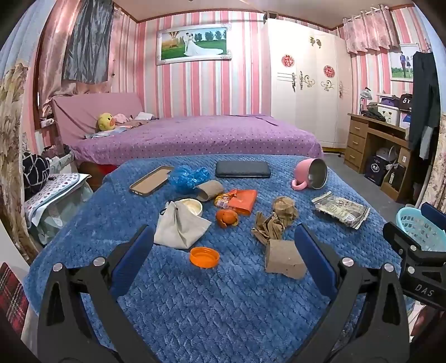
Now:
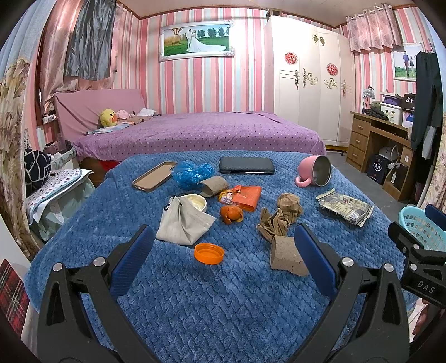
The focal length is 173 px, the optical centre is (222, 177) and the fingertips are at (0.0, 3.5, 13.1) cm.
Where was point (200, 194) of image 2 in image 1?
[196, 198]
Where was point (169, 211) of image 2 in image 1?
[165, 215]
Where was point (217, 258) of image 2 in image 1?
[213, 261]
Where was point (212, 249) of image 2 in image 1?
[207, 253]
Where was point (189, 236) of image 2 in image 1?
[184, 240]
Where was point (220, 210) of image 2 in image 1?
[215, 215]
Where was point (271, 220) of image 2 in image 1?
[265, 223]
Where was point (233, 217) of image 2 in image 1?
[228, 221]
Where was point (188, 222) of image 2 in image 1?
[183, 227]
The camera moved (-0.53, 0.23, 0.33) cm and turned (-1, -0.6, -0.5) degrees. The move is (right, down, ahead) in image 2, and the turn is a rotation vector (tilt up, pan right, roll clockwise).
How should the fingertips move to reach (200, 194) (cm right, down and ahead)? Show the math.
Match in image 1: (196, 198)
Lens distortion: small
Without the rotation = (196, 198) rotated by (1, 0.6, 0.5) degrees = (198, 195)
Shift in x = 198 − 200 = -2 px, too small to triangulate
Depth ≈ 37.4 cm
Right of the camera = (x − centre x) × depth ÷ focal length = (200 − 222) × 37.4 ÷ 173 = -4.8 cm
Down from the camera = (y − centre y) × depth ÷ focal length = (194 − 177) × 37.4 ÷ 173 = 3.7 cm
From the fingertips = (right, down, depth) − fingertips = (-4.8, 3.7, 37.4) − (0.0, 3.5, 13.1) = (-4.8, 0.2, 24.3) cm
Between the fingers? no
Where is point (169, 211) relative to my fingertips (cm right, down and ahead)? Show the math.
Match in image 1: (165, 215)
Lens distortion: small
Without the rotation = (165, 215) rotated by (1, 0.6, 0.5) degrees = (167, 211)
Shift in x = 167 − 169 = -2 px, too small to triangulate
Depth ≈ 27.0 cm
Right of the camera ≈ -8.7 cm
Down from the camera ≈ 5.5 cm
From the fingertips = (right, down, depth) − fingertips = (-8.7, 5.5, 27.0) − (0.0, 3.5, 13.1) = (-8.7, 2.0, 13.9) cm
Between the fingers? no
